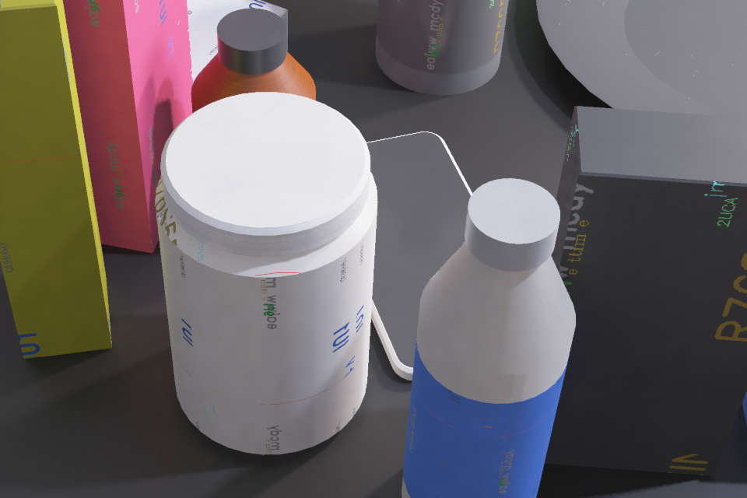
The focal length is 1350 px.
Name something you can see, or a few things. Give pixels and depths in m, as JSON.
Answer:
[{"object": "jar", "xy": [268, 269], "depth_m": 0.480}, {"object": "bottle", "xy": [490, 352], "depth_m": 0.451}]

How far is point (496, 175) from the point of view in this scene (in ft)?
2.262

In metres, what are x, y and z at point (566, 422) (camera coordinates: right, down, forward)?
(0.078, 0.070, 0.546)

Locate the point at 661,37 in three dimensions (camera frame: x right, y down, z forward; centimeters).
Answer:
(16.4, -12.0, 76.8)

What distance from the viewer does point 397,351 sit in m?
0.597

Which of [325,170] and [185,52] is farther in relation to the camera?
[185,52]

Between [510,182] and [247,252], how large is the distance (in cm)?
9.8

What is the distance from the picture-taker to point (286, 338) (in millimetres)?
506

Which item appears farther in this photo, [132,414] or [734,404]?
[132,414]

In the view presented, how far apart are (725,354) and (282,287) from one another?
6.69 inches

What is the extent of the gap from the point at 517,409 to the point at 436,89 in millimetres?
295

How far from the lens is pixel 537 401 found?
18.59 inches

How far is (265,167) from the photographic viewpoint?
48.9cm

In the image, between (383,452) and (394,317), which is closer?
(383,452)

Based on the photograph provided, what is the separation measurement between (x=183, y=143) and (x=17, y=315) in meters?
0.131

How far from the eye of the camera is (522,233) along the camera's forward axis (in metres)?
0.429

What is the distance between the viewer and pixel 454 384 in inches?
18.32

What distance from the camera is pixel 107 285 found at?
0.628 m
